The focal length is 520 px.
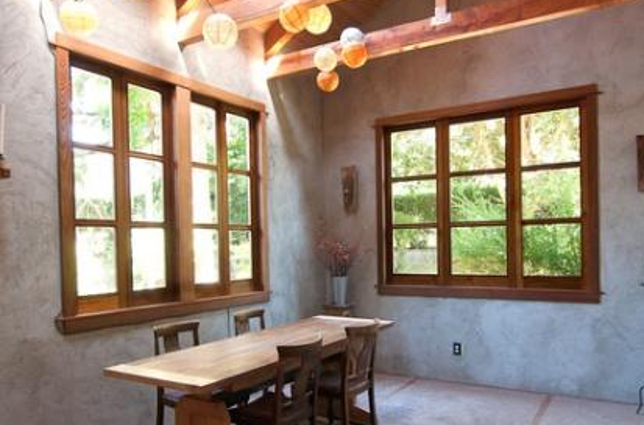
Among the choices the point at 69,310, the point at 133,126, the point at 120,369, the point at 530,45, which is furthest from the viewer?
the point at 530,45

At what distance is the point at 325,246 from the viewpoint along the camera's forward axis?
558 centimetres

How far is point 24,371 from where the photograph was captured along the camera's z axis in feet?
9.97

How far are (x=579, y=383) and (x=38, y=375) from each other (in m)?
4.13

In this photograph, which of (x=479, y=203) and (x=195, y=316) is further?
(x=479, y=203)

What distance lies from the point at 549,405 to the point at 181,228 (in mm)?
3320

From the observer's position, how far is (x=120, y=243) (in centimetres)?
372

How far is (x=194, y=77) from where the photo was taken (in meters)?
4.31

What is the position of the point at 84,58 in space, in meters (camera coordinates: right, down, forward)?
(-1.57, -1.02, 3.55)

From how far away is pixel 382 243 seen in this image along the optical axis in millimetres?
5440

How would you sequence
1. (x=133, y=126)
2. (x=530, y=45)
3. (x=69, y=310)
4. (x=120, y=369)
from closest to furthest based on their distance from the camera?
(x=120, y=369) → (x=69, y=310) → (x=133, y=126) → (x=530, y=45)

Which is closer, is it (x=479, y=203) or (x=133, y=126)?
(x=133, y=126)

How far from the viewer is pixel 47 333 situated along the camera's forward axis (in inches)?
125

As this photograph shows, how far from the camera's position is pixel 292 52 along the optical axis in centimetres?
526

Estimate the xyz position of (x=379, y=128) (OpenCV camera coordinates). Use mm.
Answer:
(617, -883, 5482)

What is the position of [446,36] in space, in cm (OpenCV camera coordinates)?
(97, -136, 404)

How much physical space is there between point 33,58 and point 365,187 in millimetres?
3259

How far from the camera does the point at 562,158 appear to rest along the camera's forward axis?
4.55 metres

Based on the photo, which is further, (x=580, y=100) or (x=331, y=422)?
(x=580, y=100)

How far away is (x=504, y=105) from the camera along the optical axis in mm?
4750

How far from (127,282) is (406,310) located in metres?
2.76

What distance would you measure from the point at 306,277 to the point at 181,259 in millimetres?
1699

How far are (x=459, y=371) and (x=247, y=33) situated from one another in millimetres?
3771
